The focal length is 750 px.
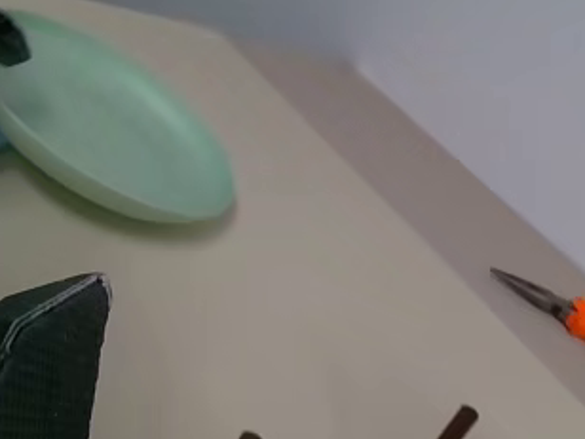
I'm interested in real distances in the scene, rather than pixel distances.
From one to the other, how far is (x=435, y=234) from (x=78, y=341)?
0.545 m

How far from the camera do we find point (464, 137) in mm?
782

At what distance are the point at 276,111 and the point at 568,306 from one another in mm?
309

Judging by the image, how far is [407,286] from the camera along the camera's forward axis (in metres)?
0.519

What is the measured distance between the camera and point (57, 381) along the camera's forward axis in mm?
82

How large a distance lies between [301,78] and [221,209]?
370 millimetres

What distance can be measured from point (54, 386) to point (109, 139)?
43.8 centimetres

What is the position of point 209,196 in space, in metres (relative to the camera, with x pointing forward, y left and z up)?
(0.496, 0.054, 0.015)

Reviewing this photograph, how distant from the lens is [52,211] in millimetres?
412

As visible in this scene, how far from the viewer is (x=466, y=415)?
0.904 feet

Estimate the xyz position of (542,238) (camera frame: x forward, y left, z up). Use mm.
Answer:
(710, -238, -18)

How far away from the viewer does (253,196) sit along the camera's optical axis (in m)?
0.535

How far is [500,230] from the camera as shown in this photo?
2.244 ft

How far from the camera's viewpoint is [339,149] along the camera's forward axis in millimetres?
686

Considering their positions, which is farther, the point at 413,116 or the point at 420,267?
the point at 413,116

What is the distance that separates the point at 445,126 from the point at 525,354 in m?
0.351

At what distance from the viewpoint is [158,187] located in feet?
1.581

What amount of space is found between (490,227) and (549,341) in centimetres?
16.3

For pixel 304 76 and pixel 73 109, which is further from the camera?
pixel 304 76

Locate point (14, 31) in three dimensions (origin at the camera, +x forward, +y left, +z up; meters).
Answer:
(0.405, 0.148, 0.100)
